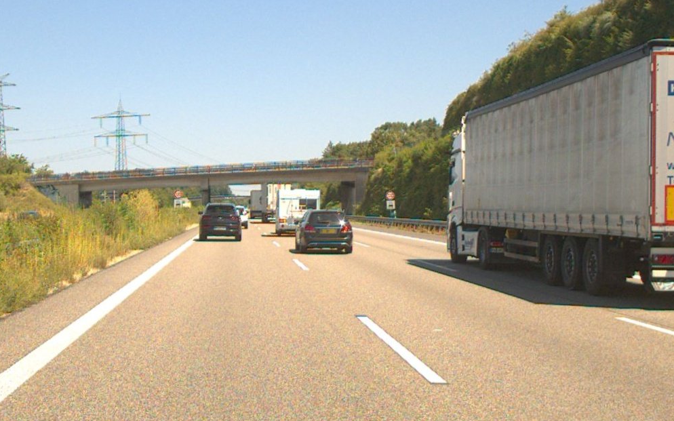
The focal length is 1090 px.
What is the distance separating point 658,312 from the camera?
16725mm

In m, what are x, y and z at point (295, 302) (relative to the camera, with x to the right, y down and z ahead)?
(-0.68, 1.42, 17.85)

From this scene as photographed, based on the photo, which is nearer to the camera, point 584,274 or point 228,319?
point 228,319

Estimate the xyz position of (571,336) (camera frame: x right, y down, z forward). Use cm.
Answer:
(281, 144, 1342)

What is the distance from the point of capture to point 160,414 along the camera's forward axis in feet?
26.4

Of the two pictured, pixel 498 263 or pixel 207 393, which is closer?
pixel 207 393

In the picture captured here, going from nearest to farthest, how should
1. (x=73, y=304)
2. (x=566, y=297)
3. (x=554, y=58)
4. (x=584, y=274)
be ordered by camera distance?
(x=73, y=304), (x=566, y=297), (x=584, y=274), (x=554, y=58)

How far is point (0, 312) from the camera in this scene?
1486 cm

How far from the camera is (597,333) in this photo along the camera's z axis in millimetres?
13937

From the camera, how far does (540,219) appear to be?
77.6 ft

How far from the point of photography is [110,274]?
24865 millimetres

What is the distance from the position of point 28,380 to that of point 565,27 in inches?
2796

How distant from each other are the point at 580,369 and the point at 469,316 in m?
5.18

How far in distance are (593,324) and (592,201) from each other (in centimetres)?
575

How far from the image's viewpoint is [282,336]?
1299 cm

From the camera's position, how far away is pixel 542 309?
17.0 metres

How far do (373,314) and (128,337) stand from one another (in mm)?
4452

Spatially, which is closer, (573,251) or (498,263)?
(573,251)

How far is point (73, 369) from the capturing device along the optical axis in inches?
396

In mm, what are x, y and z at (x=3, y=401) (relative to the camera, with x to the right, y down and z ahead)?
(-2630, 1432, 8463)

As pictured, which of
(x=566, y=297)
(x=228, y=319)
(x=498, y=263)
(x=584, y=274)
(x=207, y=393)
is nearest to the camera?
(x=207, y=393)

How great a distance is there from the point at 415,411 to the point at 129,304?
31.1 feet

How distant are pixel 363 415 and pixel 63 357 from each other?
4006 mm
